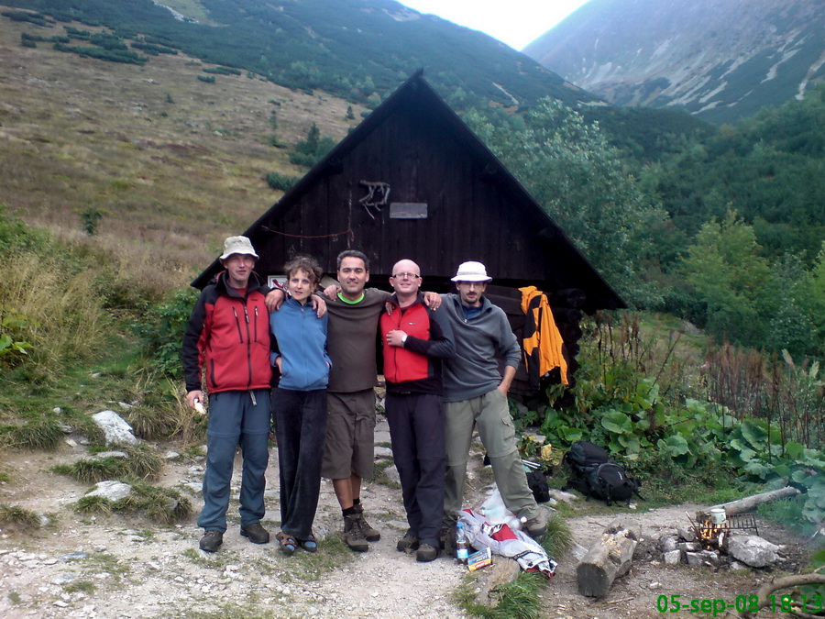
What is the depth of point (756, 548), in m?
4.668
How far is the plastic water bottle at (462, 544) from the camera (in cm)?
459.0
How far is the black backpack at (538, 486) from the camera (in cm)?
614.1
